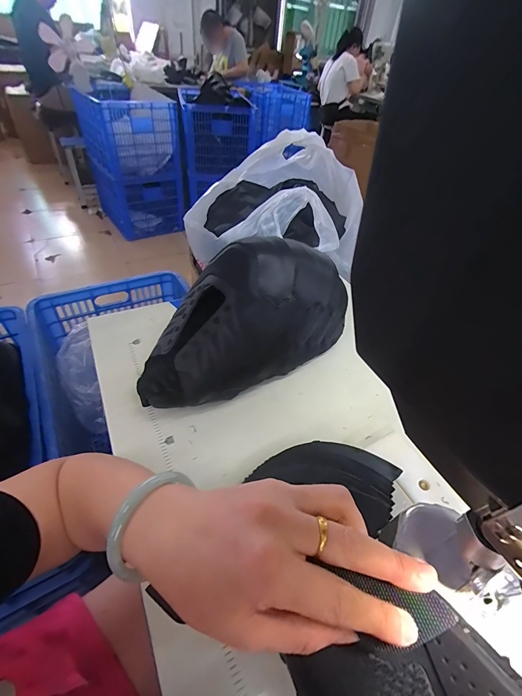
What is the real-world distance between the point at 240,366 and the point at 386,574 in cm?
28.2

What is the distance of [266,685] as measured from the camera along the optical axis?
0.877ft

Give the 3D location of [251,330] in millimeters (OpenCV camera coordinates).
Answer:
(-11, -22, 398)

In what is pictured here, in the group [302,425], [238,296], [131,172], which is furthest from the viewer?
[131,172]

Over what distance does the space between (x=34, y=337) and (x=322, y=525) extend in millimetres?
969

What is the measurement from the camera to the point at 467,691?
0.488 ft

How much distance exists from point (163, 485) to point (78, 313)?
2.776 feet

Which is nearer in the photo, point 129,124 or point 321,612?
point 321,612

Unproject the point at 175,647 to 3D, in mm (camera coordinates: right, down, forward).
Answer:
(-74, 260, 277)

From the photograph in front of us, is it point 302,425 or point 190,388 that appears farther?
point 302,425

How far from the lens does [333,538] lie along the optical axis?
15.8 cm

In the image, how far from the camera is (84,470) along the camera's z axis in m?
0.291

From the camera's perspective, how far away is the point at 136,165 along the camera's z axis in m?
1.930

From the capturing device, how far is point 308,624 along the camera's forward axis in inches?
6.19

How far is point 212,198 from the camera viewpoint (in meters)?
0.785

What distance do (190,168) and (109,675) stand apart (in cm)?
233.3

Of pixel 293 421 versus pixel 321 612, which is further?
pixel 293 421

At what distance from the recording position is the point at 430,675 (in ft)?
0.514

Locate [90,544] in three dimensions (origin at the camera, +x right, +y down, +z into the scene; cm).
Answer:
(-14.4, 16.7, 27.1)

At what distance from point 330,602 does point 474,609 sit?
7.7 centimetres

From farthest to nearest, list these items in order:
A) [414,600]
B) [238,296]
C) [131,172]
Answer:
[131,172] → [238,296] → [414,600]

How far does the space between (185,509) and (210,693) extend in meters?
0.203

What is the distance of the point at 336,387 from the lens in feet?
1.645
